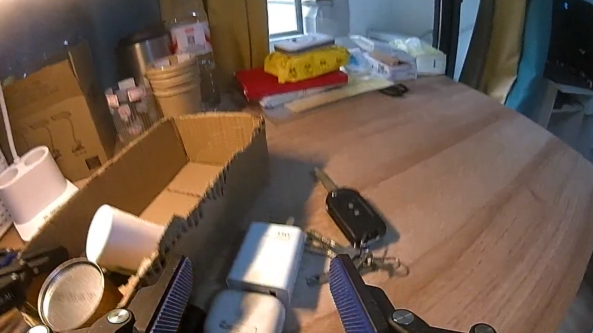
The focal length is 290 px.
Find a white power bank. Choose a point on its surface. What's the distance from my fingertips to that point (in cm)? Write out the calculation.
Where the fingertips would meet: at (262, 263), depth ≈ 12.9 cm
White power bank: at (268, 260), depth ≈ 20.6 cm
Ahead = object depth − fingertip depth = 20.6 − 12.9 = 7.7 cm
Right of the fingertips ≈ 0.5 cm
Down from the fingertips ≈ 1.9 cm
Total distance = √(ahead² + right² + down²) = √(7.7² + 0.5² + 1.9²) = 7.9 cm
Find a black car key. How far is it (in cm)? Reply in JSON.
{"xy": [352, 213], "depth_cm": 24.6}
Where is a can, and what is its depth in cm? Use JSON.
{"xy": [76, 294], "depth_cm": 14.6}
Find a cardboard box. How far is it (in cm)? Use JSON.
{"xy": [57, 109], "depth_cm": 30.3}
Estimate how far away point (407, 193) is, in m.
0.28
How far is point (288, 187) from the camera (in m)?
0.31
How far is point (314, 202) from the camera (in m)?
0.29
